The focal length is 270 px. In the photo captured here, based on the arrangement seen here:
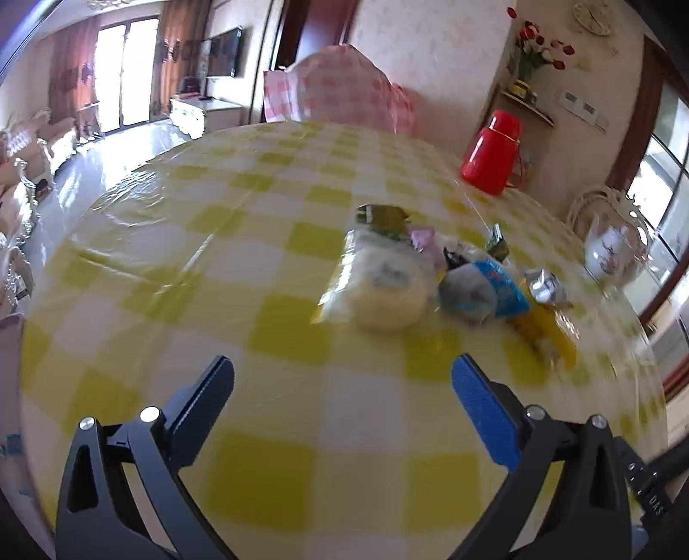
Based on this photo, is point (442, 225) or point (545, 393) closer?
point (545, 393)

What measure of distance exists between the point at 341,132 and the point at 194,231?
23.80 inches

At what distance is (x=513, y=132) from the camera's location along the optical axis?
19.59 inches

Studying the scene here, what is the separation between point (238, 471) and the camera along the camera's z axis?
0.11m

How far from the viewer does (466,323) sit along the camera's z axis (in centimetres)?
23.4

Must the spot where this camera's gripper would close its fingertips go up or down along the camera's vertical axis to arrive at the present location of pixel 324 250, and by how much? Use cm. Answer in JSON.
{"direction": "up", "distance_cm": 6.8}

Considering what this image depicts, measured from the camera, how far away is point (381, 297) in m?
0.18

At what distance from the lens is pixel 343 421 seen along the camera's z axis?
147mm

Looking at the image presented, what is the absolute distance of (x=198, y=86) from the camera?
3.04 metres

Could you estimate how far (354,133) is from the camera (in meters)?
0.70

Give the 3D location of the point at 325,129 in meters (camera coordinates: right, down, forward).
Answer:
(-0.053, -0.449, 0.680)

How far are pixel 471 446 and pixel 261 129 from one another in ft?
2.34

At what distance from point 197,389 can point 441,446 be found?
15.1 cm

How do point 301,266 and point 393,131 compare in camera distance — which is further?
point 393,131

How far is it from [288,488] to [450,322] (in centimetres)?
19.1

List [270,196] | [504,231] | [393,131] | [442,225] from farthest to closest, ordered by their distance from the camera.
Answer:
[393,131]
[504,231]
[442,225]
[270,196]

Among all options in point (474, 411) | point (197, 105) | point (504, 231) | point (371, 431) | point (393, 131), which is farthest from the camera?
point (197, 105)

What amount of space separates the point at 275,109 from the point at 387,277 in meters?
1.14

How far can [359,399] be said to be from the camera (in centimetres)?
16.0

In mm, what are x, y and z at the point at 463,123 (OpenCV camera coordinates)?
(581, -777, 1027)

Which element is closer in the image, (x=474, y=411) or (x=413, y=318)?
(x=474, y=411)

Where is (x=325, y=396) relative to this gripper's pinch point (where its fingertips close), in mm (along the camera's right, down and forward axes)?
(-11, 37, 26)

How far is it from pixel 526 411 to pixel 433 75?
4.905 feet

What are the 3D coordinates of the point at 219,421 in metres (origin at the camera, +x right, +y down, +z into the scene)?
(-0.072, 0.080, 0.127)

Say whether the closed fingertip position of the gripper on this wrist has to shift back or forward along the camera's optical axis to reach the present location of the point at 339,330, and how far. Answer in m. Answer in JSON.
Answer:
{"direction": "forward", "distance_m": 0.066}

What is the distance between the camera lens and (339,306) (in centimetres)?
19.7

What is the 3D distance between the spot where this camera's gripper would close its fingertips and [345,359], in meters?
0.05
